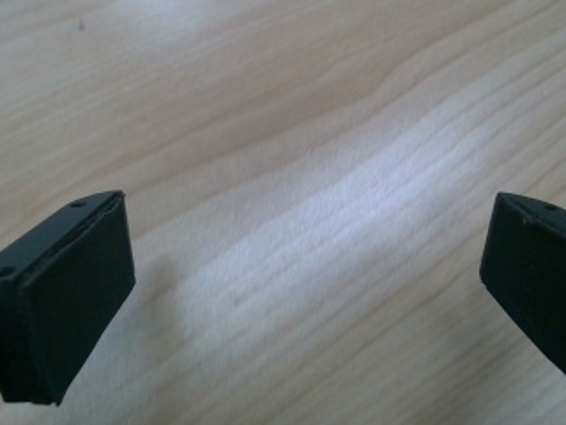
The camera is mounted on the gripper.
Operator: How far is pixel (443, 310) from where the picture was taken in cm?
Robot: 10.8cm
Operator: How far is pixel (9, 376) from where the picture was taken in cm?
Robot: 6.1cm
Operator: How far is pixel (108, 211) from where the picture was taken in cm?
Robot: 8.2cm
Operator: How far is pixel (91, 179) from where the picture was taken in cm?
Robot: 12.3cm
